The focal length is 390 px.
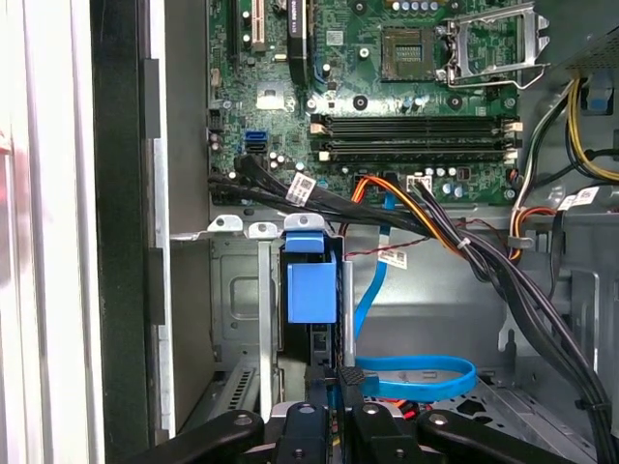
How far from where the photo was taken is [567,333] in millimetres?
210

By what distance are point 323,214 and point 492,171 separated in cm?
15.4

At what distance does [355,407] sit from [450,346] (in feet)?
0.781

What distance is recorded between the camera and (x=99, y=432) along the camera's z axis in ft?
1.097

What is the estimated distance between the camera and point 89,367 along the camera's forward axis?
333mm

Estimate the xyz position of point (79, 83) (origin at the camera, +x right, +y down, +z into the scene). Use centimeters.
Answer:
(-19.4, -13.0, 32.4)

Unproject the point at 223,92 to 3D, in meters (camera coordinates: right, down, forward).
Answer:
(-0.066, -0.114, 0.304)

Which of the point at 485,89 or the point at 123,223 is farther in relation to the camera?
the point at 485,89

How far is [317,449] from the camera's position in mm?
91

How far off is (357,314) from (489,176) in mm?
158

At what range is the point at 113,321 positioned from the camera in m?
0.152

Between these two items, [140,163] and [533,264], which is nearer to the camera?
[140,163]

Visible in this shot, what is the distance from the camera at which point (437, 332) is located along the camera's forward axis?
32.8cm

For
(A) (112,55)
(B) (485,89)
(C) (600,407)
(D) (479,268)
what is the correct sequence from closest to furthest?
(A) (112,55) < (C) (600,407) < (D) (479,268) < (B) (485,89)

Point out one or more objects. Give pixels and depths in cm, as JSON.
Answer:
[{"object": "metal drive cage", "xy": [243, 291], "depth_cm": 32.5}, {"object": "disk", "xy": [311, 288], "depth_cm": 16.8}]

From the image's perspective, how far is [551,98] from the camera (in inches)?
12.20

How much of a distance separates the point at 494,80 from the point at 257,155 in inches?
7.59

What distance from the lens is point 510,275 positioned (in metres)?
0.231
